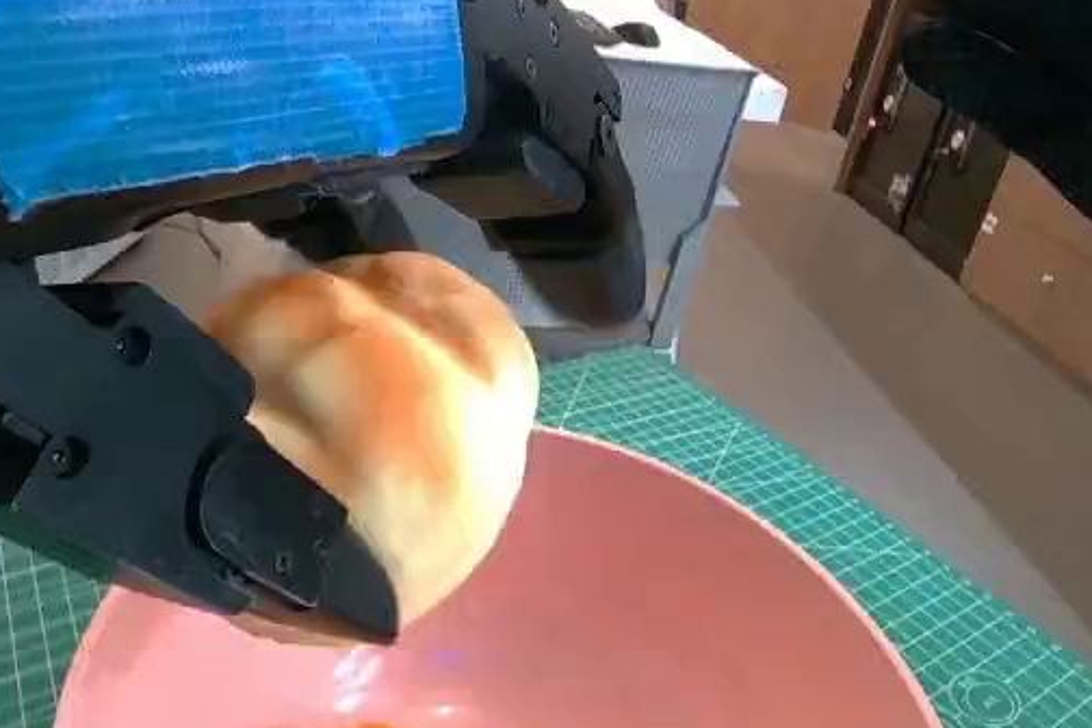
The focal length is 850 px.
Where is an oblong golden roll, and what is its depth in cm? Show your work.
Pixel: (393, 367)
Edges: (310, 271), (499, 527)
Size in pixels = sqrt((499 - 310)**2 + (527 - 271)**2) = 318 px
Actual size ~ 4.9 cm
Depth = focal length * actual size / size in pixels = 850 * 4.9 / 318 = 13.1 cm
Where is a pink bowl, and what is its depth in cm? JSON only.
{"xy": [705, 685], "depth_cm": 25.1}
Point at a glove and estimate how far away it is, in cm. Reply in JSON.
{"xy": [1047, 53], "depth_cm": 18.1}
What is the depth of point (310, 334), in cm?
12.1
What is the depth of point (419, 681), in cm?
26.5
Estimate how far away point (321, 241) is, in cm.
15.6
